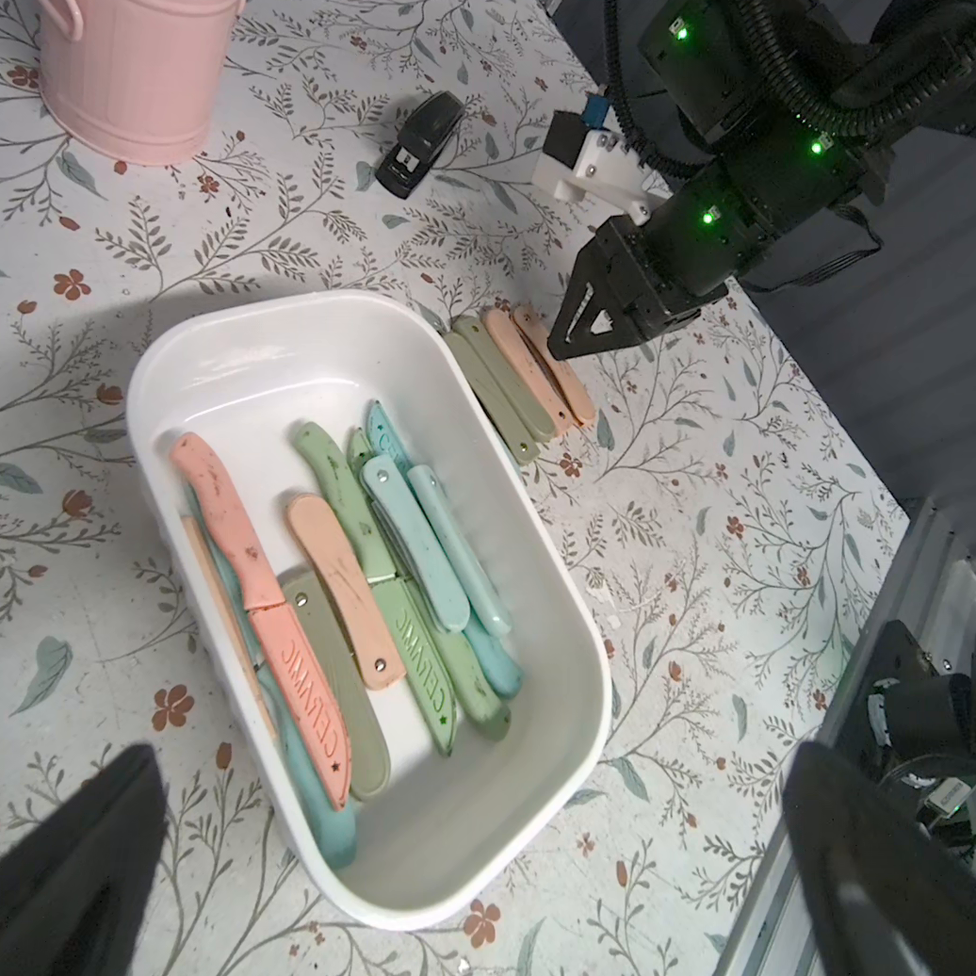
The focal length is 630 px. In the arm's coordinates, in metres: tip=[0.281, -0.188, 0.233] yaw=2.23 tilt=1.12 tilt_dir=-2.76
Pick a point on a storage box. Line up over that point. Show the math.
Storage box: at (145, 398)
Spot straight below the gripper: (204, 824)
Gap right in the image ≈ -0.063 m
Gap up in the image ≈ 0.136 m
Image right, in the arm's axes = (cos(yaw), sin(yaw)) = (cos(2.23), sin(2.23)) = (-0.612, 0.790)
Image up, in the arm's axes = (-sin(yaw), cos(yaw)) = (-0.790, -0.612)
Move = gap right * image right + gap up * image up = -0.063 * (-0.612, 0.790) + 0.136 * (-0.790, -0.612) = (-0.069, -0.133) m
Goal = tip + move = (0.281, -0.188) + (-0.069, -0.133) = (0.212, -0.321) m
Distance to move = sqrt((-0.069)^2 + (-0.133)^2) = 0.150 m
Lined up before moving (within 0.02 m)? 0.150 >= 0.02, so no
